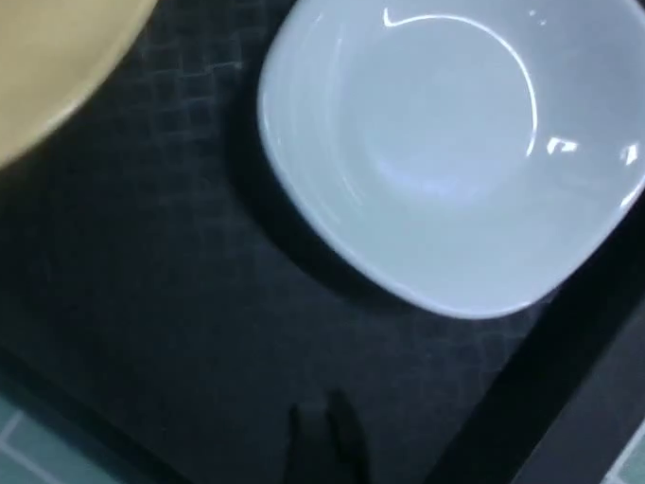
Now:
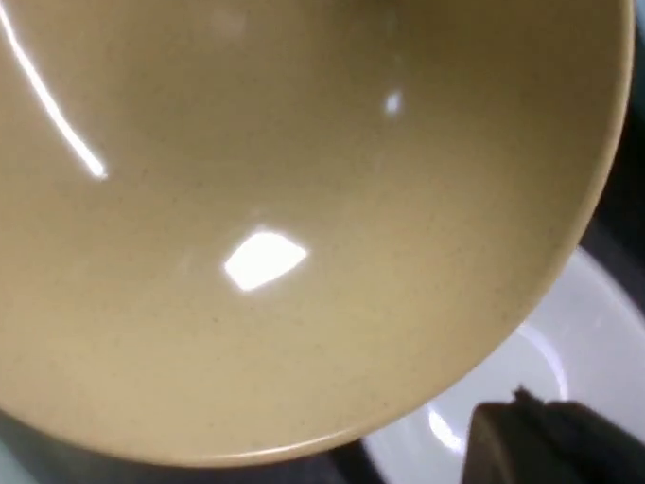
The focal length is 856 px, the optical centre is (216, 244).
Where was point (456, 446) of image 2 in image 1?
[400, 182]
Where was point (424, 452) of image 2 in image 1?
[362, 195]
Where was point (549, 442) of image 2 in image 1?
on the gripper
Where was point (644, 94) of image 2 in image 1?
out of view
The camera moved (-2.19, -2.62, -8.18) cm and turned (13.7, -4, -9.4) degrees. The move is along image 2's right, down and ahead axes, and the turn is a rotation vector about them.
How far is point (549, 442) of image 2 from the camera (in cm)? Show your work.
In image 1: it moves with the camera, so can't triangulate
Estimated depth ≈ 9.8 cm
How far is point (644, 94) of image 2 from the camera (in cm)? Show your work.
In image 1: out of view, so can't triangulate
Estimated depth ≈ 38.1 cm
